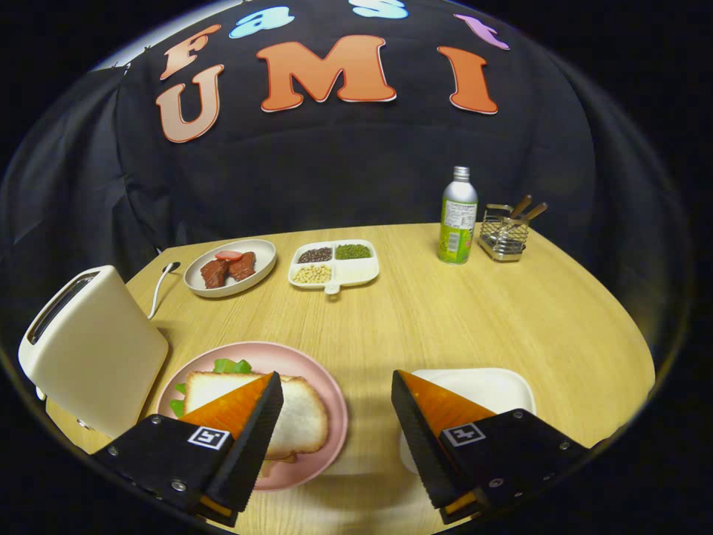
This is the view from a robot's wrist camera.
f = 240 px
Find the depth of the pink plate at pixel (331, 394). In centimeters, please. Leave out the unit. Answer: 20.5
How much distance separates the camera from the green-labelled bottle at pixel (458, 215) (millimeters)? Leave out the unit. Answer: 392
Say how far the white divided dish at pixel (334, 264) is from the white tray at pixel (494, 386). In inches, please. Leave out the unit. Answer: 13.9
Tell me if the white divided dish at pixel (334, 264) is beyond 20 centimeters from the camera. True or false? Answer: True
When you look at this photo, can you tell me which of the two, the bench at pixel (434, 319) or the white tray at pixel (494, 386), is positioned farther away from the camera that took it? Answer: bench
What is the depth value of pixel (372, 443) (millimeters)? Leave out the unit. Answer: 169
